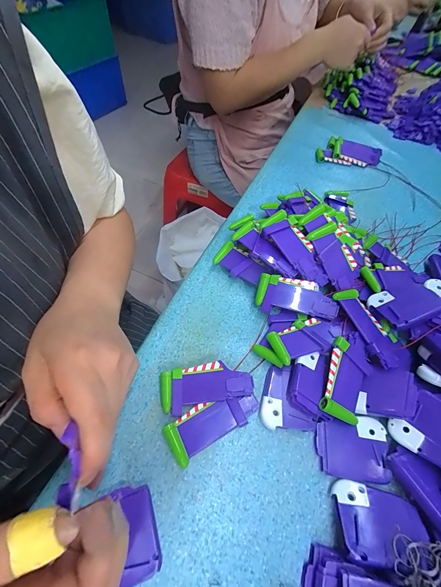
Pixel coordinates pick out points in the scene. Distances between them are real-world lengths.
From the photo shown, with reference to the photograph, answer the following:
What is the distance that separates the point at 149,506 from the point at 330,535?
150 mm

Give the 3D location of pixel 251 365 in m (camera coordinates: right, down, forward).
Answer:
(0.034, 0.079, 0.282)

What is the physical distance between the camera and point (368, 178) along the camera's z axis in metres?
0.462

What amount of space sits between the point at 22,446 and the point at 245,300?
273 millimetres

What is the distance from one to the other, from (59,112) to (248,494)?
1.159ft

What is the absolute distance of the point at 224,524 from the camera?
0.690ft

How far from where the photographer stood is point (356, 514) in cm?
20.4

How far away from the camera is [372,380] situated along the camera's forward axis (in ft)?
0.826

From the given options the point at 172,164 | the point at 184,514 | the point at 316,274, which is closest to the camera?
the point at 184,514

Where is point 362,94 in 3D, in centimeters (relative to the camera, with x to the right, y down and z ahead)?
(30.0, -42.1, 55.5)

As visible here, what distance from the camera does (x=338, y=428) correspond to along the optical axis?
9.60 inches

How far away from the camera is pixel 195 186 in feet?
2.906

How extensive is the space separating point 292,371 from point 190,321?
4.89 inches

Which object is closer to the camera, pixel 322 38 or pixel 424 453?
pixel 424 453

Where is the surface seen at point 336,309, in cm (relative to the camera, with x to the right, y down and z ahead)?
(12.9, 1.7, 28.8)

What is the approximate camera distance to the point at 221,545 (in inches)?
8.01

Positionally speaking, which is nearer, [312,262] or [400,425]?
[400,425]

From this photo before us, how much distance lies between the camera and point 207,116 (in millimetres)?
665

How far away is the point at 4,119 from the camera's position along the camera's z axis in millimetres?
175

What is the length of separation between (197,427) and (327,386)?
128 mm

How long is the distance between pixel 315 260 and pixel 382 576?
0.268 meters

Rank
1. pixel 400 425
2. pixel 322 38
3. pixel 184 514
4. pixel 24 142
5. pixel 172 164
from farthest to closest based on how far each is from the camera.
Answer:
1. pixel 172 164
2. pixel 322 38
3. pixel 400 425
4. pixel 184 514
5. pixel 24 142

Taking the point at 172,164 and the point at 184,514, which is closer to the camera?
the point at 184,514
